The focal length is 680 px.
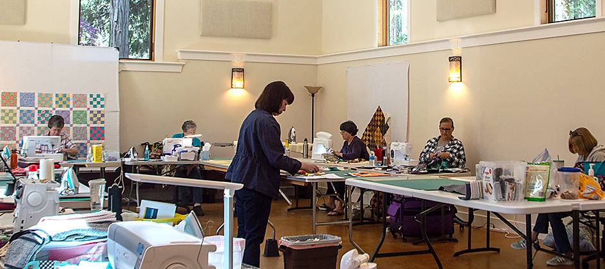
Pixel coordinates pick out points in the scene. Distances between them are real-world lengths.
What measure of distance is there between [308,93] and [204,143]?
2091 millimetres

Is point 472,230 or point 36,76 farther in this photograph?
point 36,76

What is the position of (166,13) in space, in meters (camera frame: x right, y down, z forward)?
(-1.93, -1.75, 10.27)

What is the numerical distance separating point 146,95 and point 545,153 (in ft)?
20.6

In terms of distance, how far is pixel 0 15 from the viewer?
31.9 feet

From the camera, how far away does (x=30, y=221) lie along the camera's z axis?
393 cm

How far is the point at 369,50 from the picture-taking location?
31.2 ft

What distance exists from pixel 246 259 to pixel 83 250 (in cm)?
175

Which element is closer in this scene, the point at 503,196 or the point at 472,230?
the point at 503,196

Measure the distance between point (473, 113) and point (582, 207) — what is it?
4664 mm

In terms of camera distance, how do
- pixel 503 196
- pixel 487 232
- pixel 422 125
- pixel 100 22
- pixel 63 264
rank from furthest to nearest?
pixel 100 22 → pixel 422 125 → pixel 487 232 → pixel 503 196 → pixel 63 264

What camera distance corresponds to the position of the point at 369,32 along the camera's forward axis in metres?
9.65

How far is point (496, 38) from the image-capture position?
7.37 meters

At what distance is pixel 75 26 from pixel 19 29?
0.69m

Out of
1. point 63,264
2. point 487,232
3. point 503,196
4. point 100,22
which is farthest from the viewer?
point 100,22

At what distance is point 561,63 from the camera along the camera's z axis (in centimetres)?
659

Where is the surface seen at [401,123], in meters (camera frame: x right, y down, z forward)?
(1.30, -0.15, 8.88)

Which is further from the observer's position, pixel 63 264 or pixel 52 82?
pixel 52 82

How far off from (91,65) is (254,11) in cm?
246

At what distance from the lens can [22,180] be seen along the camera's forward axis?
15.7ft

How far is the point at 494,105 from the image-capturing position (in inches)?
293

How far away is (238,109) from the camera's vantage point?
1064 cm

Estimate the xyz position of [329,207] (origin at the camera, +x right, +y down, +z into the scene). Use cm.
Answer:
(36, 97, 910)
